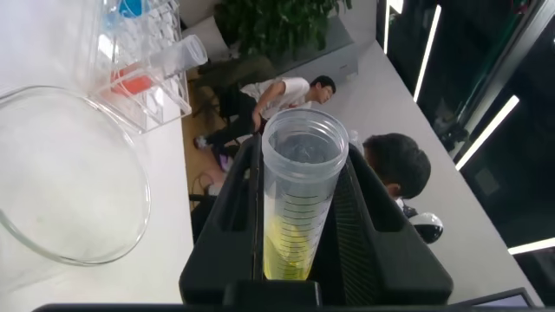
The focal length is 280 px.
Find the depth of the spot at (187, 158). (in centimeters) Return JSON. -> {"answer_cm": 206.3}
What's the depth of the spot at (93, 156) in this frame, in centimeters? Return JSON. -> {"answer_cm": 26.4}
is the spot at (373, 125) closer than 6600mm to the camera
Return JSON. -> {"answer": true}
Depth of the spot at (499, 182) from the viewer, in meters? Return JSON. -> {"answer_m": 4.124}
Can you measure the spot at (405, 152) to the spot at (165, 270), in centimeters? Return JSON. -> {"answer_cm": 72.9}
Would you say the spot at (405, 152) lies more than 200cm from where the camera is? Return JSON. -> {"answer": false}
